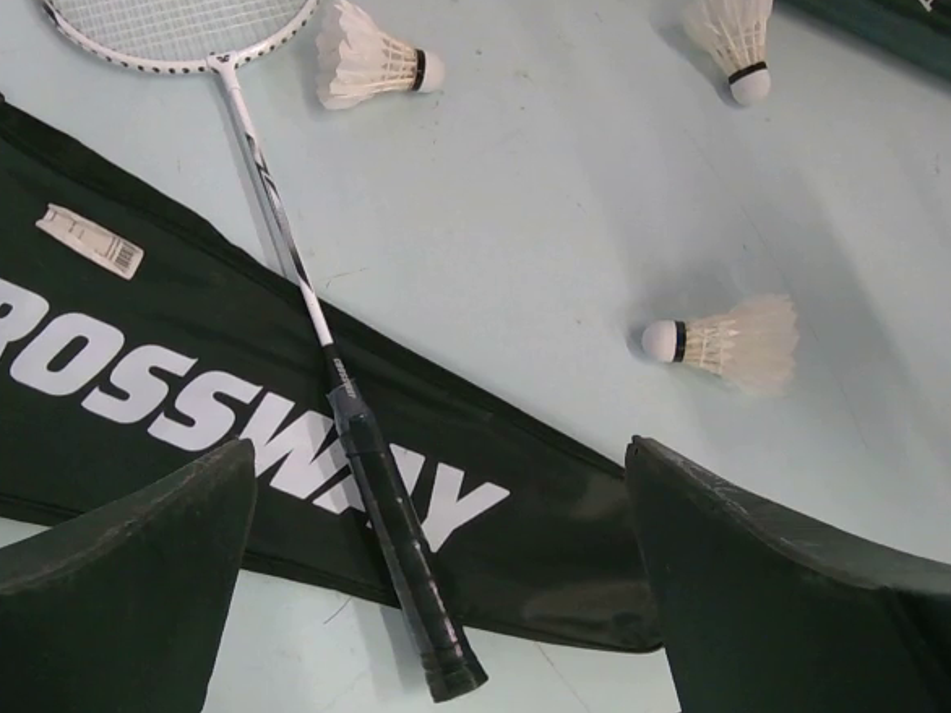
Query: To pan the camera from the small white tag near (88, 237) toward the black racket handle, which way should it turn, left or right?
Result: Right
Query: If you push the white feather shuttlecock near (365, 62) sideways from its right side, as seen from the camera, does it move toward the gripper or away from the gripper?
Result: Away from the gripper
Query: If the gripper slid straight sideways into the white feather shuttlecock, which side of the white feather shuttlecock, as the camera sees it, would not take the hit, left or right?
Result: Left
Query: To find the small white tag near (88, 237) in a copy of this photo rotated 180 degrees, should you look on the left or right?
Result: Right
